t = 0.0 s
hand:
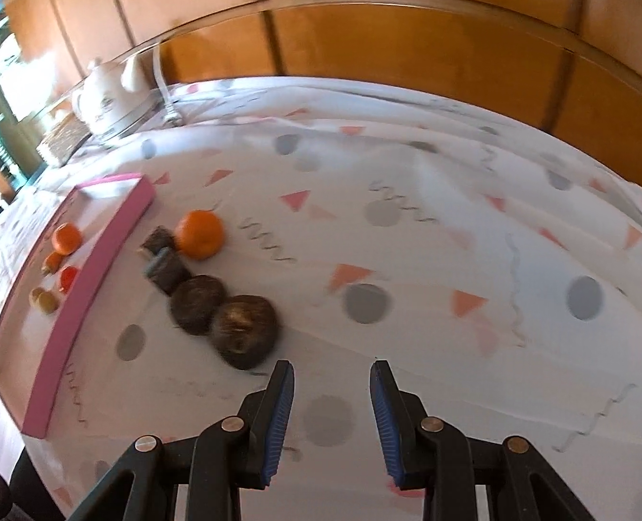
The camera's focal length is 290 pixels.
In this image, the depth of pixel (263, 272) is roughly 21.9 centimeters.
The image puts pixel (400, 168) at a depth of 25.5 centimeters.
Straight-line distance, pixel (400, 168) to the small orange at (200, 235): 18.2 centimeters.
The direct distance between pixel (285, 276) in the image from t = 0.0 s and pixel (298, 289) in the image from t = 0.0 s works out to 1.5 centimeters.
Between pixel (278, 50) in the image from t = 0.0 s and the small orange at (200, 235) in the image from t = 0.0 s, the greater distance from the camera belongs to pixel (278, 50) in the image from t = 0.0 s.
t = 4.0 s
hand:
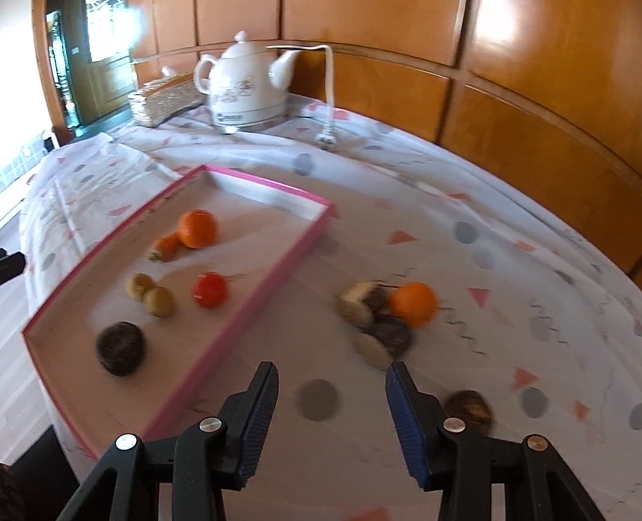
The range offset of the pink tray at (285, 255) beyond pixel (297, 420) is 5.9 centimeters.
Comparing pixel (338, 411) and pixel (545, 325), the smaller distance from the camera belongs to pixel (338, 411).
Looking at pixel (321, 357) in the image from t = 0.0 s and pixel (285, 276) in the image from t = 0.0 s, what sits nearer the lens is pixel (321, 357) in the image from t = 0.0 s.
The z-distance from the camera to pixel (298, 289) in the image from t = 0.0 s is 20.7 centimeters.
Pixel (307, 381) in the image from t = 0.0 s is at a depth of 16.8 centimeters.
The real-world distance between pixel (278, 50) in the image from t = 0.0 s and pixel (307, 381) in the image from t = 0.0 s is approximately 44.6 centimeters.
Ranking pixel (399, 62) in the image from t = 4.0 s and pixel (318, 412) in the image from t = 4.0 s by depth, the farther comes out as pixel (399, 62) in the image from t = 4.0 s.
